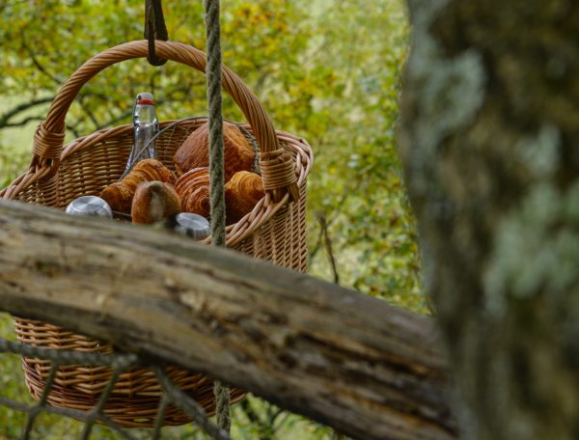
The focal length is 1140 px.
Q1. The woven wicker basket handle: how wide? (in m) Tell me briefly.
A1. Around 0.31 m, I'd say.

Q2. the glass bottle or the small jar with foil lid at [90, 206] nearer to camera
Tell me briefly.
A2. That would be the small jar with foil lid.

